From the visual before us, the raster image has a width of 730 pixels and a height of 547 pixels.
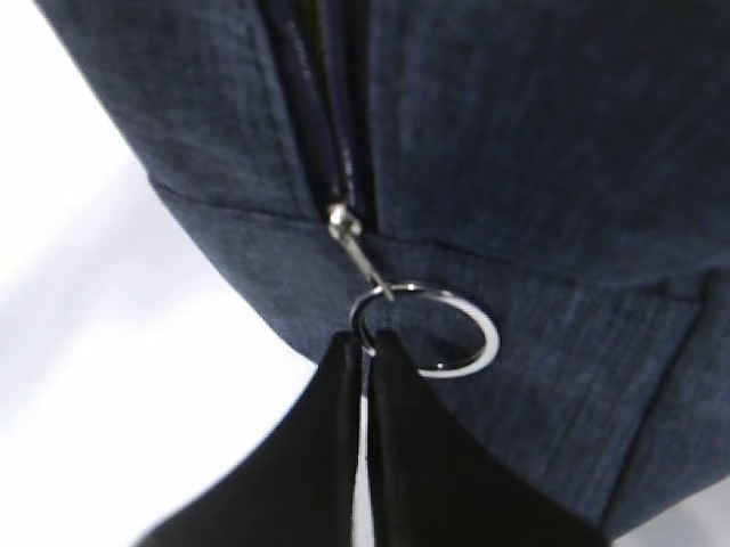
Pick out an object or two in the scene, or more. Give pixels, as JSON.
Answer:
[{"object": "zipper slider", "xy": [343, 222]}]

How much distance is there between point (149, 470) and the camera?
0.180 metres

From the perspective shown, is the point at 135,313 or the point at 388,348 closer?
the point at 388,348

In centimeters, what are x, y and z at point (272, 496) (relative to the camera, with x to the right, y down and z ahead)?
(-1.1, 2.8, 6.5)

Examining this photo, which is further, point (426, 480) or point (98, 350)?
point (98, 350)

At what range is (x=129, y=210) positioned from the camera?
255 mm

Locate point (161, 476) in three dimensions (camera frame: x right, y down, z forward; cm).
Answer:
(-6.5, 7.1, 17.8)

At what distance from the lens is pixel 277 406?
184mm

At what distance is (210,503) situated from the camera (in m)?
0.064

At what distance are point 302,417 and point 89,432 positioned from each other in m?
0.141

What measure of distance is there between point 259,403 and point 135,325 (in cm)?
6.5

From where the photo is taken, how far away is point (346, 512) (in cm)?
6.2

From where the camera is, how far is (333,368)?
0.101 metres

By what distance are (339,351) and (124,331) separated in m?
0.138

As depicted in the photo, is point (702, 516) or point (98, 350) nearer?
point (702, 516)

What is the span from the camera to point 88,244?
247mm

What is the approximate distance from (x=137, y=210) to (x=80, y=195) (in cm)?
3.6

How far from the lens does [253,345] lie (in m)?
0.199
